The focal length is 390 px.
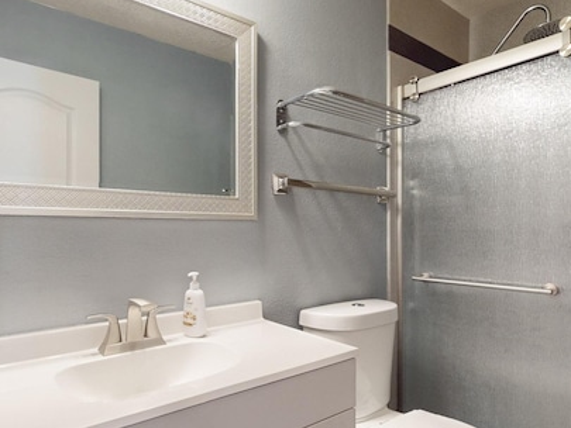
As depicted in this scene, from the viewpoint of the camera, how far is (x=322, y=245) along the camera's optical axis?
5.08 feet

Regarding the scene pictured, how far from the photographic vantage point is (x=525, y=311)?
1.33 meters

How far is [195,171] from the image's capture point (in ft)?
4.24

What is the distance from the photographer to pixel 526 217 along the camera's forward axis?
133cm

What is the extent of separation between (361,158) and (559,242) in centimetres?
83

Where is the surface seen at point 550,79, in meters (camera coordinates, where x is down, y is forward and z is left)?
(-0.47, 1.28, -0.93)

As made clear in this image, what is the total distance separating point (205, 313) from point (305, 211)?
54 centimetres

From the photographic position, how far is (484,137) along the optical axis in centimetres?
149

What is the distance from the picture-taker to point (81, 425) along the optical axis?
655 mm

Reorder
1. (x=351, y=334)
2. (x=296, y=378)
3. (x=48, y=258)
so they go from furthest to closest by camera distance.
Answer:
1. (x=351, y=334)
2. (x=48, y=258)
3. (x=296, y=378)

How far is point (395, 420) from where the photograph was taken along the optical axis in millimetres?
1256

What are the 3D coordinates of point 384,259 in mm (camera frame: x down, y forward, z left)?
(213, 1757, -460)

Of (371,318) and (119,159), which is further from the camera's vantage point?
(371,318)

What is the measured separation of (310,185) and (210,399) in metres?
0.87

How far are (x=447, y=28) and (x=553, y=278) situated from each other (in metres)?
1.52

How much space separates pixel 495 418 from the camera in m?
1.42

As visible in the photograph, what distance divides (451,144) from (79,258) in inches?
55.3

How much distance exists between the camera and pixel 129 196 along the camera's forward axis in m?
1.17

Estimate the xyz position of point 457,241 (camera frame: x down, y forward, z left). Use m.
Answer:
(0.12, 1.58, -0.73)

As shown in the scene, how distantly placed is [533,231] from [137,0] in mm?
1473

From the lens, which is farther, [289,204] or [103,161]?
[289,204]

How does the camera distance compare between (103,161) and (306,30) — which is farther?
(306,30)

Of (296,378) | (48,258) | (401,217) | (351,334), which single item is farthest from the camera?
(401,217)
